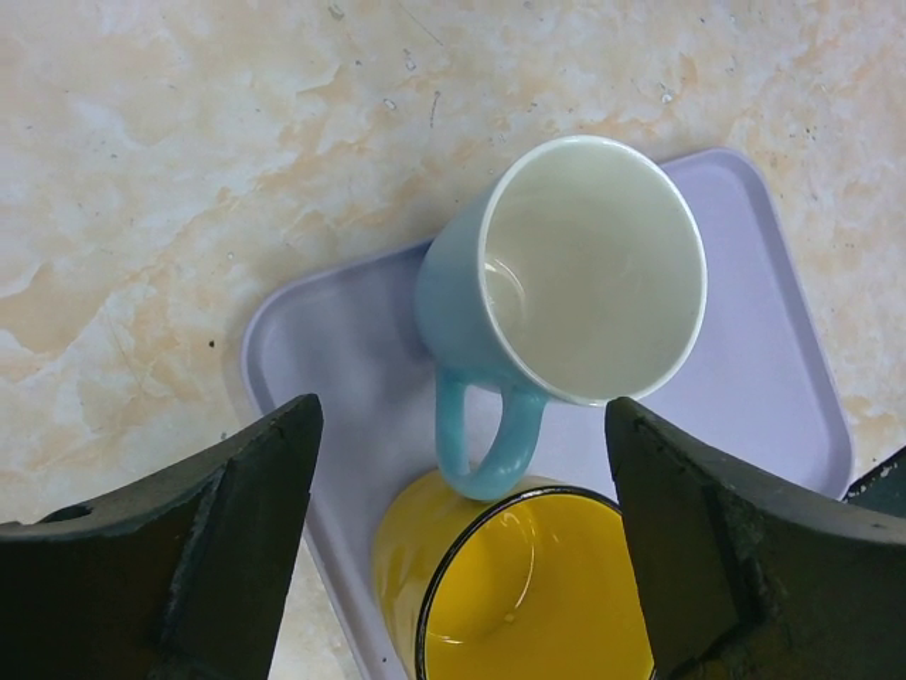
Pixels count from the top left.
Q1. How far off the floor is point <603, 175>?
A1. ~3.7 inches

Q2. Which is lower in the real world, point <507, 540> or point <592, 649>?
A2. point <507, 540>

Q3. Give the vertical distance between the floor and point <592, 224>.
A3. ~2.8 inches

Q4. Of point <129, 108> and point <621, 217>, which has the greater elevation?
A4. point <621, 217>

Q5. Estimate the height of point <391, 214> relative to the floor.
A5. ~0.0 inches

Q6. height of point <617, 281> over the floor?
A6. ~2.9 inches

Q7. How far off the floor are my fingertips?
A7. ~4.0 inches

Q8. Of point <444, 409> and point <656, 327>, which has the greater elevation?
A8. point <656, 327>

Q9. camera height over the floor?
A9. ~9.5 inches

